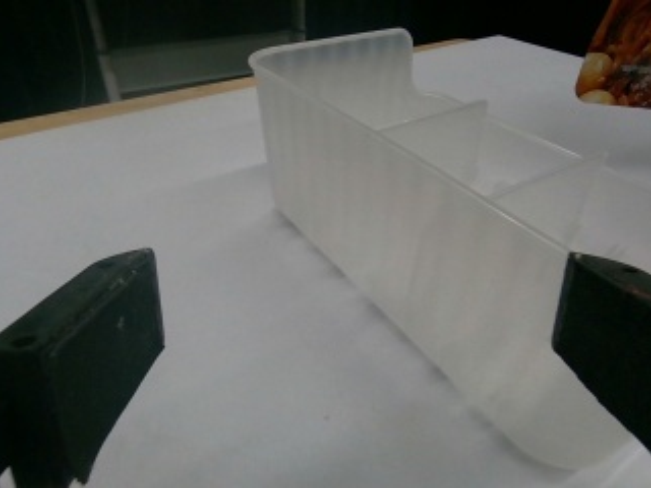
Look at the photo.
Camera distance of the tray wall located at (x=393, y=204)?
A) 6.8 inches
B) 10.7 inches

A)

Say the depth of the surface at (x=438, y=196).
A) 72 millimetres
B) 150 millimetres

B)

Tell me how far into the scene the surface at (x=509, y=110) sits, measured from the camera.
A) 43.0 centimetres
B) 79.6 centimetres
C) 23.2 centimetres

A)

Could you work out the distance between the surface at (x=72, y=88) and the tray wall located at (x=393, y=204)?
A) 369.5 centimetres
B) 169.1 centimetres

B)

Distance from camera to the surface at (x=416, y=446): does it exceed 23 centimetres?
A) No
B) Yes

A)

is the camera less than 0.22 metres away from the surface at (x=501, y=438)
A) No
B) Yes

B)

